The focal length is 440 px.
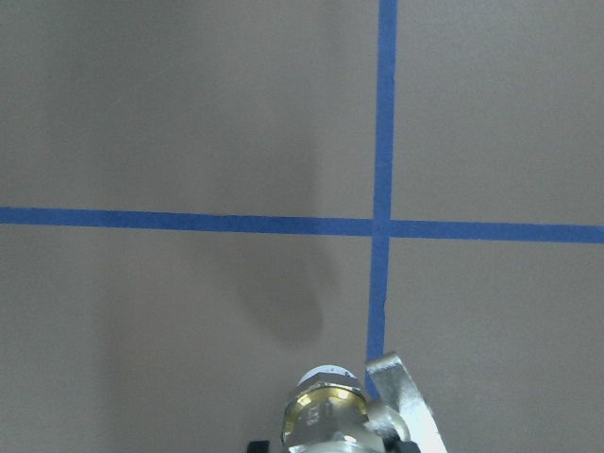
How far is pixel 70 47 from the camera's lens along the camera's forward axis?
0.820 feet

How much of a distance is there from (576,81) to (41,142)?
0.995ft

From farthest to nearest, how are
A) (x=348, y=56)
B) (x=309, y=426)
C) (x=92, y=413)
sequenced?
(x=92, y=413), (x=348, y=56), (x=309, y=426)

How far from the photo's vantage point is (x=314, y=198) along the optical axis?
249mm

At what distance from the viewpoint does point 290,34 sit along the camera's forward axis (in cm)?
24.2

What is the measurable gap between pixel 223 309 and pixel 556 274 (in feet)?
0.63

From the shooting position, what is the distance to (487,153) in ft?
0.79

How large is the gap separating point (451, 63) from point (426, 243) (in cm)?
9.9

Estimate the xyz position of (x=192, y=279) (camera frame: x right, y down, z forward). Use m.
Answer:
(-0.065, 0.030, 0.258)

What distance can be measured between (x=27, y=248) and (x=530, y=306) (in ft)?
0.97

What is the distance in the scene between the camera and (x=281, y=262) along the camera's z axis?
25.4 cm

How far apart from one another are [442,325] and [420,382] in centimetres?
3.6

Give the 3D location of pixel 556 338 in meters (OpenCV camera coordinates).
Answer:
(0.145, 0.063, 0.249)

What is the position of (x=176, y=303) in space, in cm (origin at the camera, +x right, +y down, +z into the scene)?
(-7.4, 4.4, 25.9)

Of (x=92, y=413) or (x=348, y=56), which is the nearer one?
(x=348, y=56)

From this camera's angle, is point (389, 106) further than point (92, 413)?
No

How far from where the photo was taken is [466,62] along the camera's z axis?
238mm

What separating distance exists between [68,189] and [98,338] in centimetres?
9.1

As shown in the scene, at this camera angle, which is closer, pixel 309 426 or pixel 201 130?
pixel 309 426

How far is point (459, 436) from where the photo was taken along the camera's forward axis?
25.7 cm

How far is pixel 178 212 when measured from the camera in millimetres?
255

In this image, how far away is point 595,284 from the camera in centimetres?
24.5

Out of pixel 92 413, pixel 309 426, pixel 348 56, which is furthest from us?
pixel 92 413
